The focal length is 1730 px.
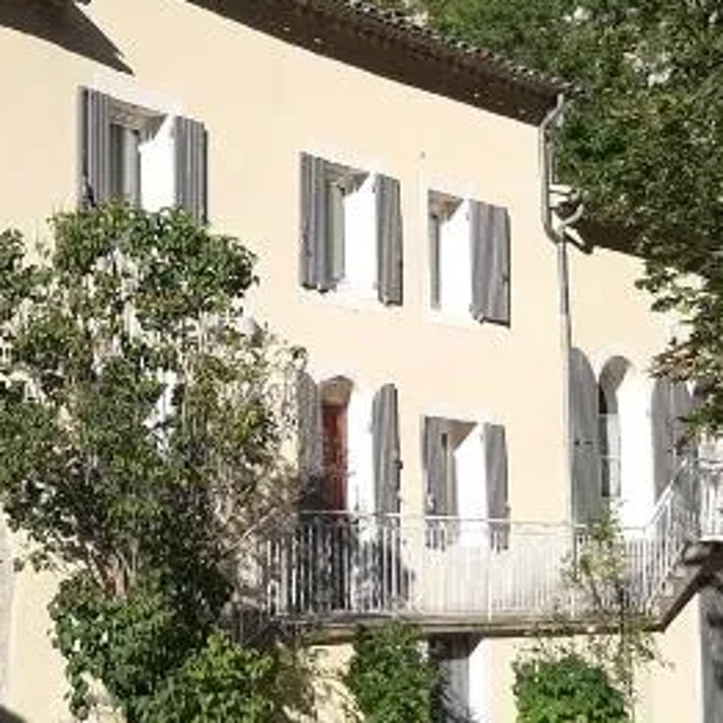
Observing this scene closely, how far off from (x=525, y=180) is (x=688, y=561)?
4661 mm

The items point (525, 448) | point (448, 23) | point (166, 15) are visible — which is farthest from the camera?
point (448, 23)

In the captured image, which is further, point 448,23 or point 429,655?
point 448,23

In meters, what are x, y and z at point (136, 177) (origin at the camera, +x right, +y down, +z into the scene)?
(-2.07, -1.69, 15.79)

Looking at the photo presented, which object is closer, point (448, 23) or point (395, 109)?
point (395, 109)

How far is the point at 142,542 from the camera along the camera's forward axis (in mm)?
13011

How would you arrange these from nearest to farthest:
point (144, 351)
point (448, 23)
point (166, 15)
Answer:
point (144, 351) < point (166, 15) < point (448, 23)

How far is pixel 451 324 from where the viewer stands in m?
18.8

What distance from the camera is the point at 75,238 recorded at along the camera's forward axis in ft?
42.3

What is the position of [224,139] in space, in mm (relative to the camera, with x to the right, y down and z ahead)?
(-1300, -2118, 16366)

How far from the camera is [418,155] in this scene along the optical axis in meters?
18.7

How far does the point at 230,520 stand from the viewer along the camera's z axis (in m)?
14.0

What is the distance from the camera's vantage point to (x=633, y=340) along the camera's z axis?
70.4 feet

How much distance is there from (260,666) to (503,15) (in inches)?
828

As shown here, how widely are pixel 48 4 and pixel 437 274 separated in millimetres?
6248

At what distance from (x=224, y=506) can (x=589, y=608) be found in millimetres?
5979

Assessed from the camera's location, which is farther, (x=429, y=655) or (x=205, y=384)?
(x=429, y=655)

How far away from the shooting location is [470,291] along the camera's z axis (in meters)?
19.0

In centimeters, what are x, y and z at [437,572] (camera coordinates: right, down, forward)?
(72, 203, 1685)

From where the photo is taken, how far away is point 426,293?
1849 cm

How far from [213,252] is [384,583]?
4346 millimetres

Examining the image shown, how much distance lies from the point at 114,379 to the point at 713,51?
16.8ft

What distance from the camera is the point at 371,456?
1745 cm
